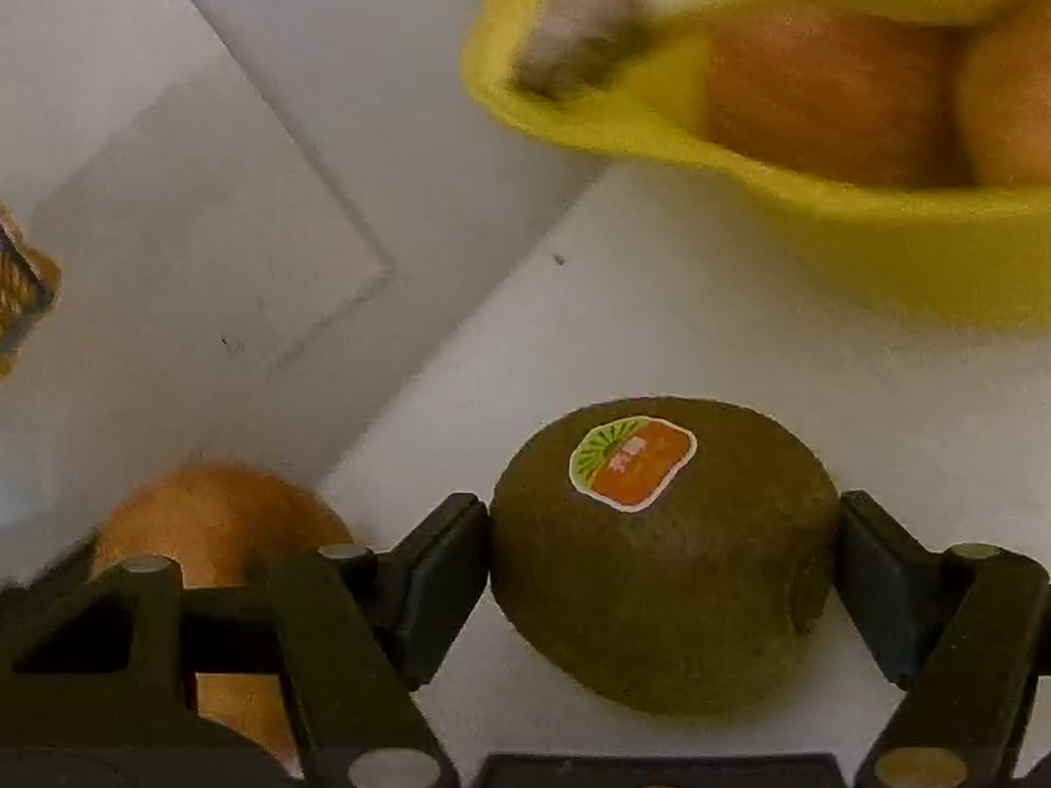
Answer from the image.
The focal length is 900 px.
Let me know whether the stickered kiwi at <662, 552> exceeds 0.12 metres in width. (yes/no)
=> no
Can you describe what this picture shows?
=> A dark gripper has its fingers around a brown kiwi with a sticker over a white surface, with a round orange object at the lower left and a yellow container holding orange-brown round items at the upper right.
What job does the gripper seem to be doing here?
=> It seems to be picking up or placing a kiwi.
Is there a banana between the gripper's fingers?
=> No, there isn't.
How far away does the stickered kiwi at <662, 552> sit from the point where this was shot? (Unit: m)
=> Depth: 0.12 metres.
